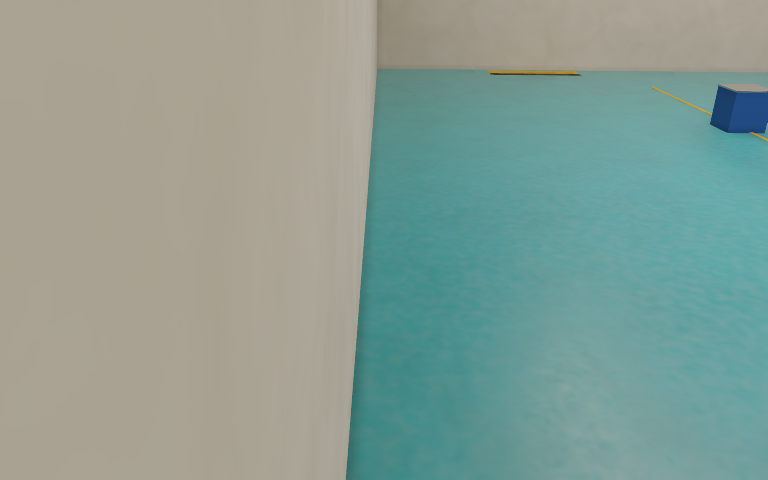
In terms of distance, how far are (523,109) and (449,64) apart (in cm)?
210.6

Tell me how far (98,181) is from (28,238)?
36 mm

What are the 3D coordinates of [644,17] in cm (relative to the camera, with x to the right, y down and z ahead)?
(278.1, -237.5, 665.3)

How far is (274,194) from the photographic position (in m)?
0.442

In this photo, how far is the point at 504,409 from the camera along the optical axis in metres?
1.613

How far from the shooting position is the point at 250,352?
36.6cm

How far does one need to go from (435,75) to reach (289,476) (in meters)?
6.277

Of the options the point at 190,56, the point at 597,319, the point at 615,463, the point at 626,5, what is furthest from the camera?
the point at 626,5

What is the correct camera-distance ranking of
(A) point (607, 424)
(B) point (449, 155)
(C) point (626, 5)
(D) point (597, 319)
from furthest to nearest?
1. (C) point (626, 5)
2. (B) point (449, 155)
3. (D) point (597, 319)
4. (A) point (607, 424)

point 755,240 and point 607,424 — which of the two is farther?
point 755,240

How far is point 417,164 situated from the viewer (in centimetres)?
358.4

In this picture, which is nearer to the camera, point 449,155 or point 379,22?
point 449,155

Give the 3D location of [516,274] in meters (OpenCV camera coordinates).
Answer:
(0.493, 0.128, 2.319)

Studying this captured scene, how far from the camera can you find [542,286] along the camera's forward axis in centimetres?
223.4

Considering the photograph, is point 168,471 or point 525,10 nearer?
point 168,471

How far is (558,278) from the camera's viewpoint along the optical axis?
2293 mm

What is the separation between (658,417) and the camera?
1590mm

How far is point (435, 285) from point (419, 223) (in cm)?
58.4

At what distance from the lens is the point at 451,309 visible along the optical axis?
207.9cm

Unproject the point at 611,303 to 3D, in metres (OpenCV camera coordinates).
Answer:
(0.776, 0.217, 2.126)

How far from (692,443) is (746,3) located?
6.666 m

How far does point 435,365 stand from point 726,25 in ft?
21.636

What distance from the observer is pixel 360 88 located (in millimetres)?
2053
